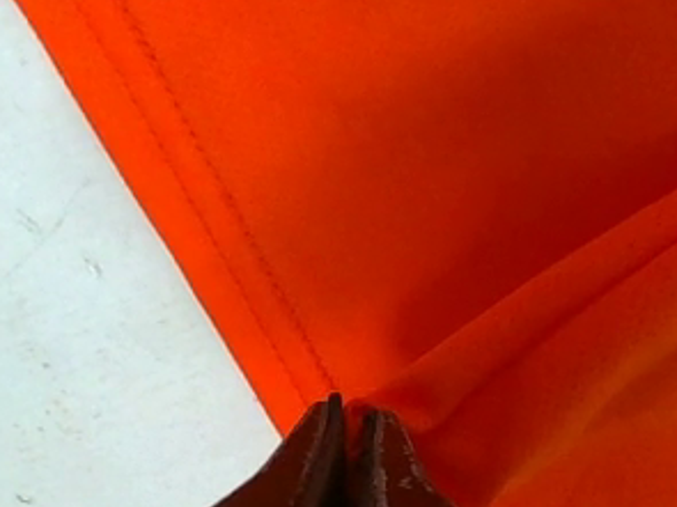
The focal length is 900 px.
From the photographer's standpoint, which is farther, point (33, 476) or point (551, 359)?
point (33, 476)

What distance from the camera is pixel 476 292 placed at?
6.86 inches

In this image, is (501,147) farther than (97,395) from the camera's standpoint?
No

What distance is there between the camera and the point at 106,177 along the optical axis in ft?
0.596

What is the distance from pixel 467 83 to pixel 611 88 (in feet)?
0.084

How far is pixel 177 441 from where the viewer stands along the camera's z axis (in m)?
0.201

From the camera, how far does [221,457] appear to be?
201 millimetres

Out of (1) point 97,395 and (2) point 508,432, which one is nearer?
(2) point 508,432

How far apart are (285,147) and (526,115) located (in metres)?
0.045

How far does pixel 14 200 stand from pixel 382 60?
3.16 inches

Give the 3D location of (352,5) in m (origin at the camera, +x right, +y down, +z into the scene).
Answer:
(0.003, -0.043, 0.161)

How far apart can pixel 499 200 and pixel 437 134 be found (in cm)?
1.7

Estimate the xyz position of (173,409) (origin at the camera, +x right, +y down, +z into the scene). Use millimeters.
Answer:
(-36, 35, 199)

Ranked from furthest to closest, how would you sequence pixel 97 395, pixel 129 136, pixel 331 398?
1. pixel 97 395
2. pixel 129 136
3. pixel 331 398

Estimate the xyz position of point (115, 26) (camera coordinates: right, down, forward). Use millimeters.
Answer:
(-40, -41, 168)

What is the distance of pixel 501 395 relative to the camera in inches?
6.55

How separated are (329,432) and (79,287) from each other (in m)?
0.085

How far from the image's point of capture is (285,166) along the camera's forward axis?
0.569 feet

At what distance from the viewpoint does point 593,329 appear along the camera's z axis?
0.163 metres

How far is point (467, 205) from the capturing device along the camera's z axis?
169 mm

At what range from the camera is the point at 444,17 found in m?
0.159

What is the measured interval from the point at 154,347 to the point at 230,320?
19 millimetres

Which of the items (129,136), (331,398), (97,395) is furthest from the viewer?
(97,395)
